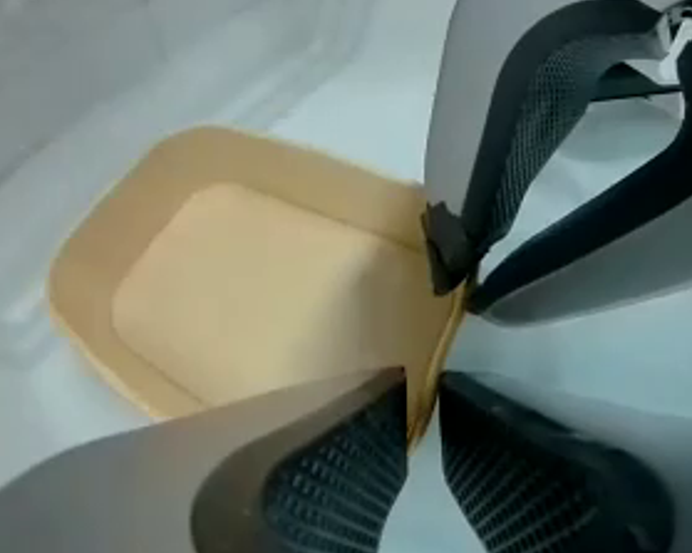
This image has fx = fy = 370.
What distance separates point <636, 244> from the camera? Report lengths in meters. 0.082 m
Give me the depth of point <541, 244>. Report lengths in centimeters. 10.1 cm
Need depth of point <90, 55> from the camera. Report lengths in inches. 7.8 in
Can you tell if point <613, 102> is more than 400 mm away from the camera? No
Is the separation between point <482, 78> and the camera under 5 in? Yes
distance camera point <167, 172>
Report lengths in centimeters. 19.8 cm
